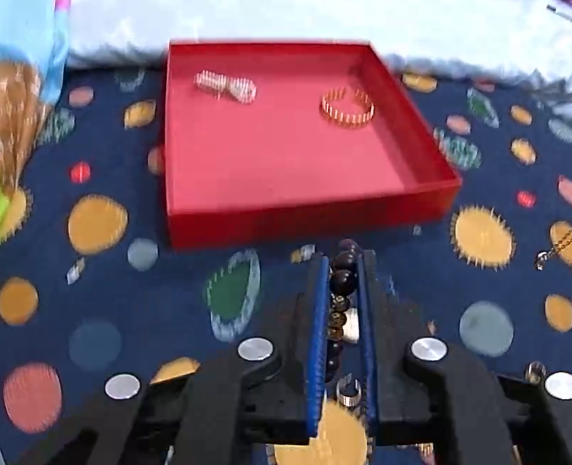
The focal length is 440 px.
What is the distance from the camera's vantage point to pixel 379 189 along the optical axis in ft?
1.301

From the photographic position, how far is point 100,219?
34.0 cm

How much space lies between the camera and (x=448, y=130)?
467 millimetres

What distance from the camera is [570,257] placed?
0.368m

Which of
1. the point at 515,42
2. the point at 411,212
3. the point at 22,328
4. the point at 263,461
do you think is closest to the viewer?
the point at 263,461

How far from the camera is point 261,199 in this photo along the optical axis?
374 mm

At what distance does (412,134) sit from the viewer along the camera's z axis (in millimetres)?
411

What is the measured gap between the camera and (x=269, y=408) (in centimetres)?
7.2

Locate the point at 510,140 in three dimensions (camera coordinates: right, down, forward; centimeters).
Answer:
(27.5, -10.6, 47.5)

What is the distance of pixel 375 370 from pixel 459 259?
308 mm

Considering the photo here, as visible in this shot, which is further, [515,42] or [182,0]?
[515,42]

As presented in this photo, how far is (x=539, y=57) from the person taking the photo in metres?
0.576

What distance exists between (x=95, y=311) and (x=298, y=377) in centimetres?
26.0

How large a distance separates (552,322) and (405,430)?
33.1 centimetres

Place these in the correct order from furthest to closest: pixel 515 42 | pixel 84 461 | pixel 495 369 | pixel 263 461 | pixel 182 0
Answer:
pixel 515 42 > pixel 182 0 > pixel 495 369 > pixel 263 461 > pixel 84 461

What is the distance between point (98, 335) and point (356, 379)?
0.586 ft

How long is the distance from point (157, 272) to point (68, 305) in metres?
0.074

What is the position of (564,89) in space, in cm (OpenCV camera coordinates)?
(45.0, -21.7, 57.1)

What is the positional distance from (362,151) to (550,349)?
26.3cm

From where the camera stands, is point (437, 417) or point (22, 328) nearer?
point (437, 417)

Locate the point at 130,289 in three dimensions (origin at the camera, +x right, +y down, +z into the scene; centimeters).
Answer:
(-11.6, 4.5, 30.9)

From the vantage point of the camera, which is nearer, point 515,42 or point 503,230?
point 503,230

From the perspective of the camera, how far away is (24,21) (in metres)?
0.376
